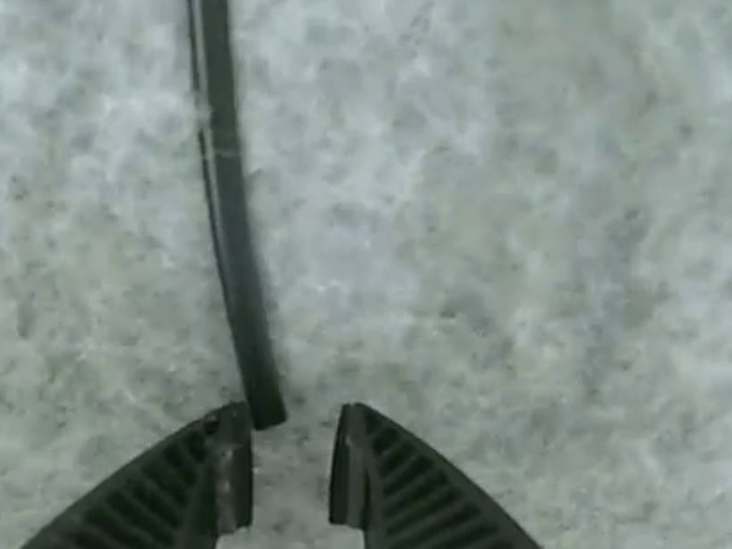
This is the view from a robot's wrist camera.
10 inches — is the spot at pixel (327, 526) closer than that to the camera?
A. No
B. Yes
B.
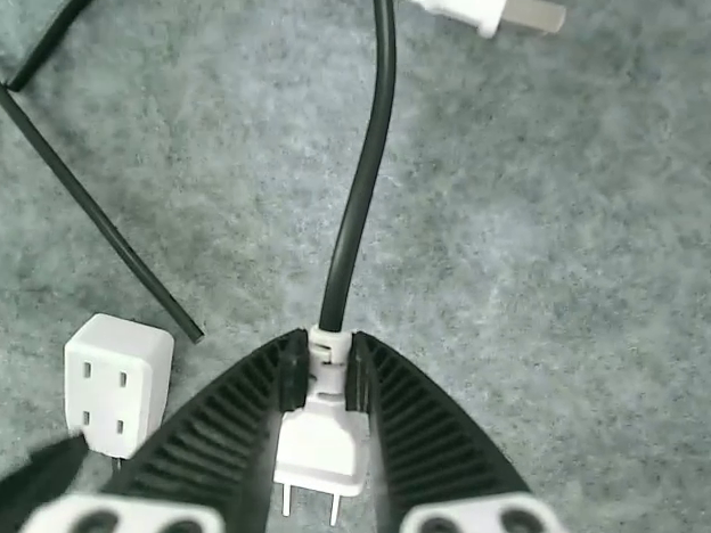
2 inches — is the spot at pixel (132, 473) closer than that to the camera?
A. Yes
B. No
B.
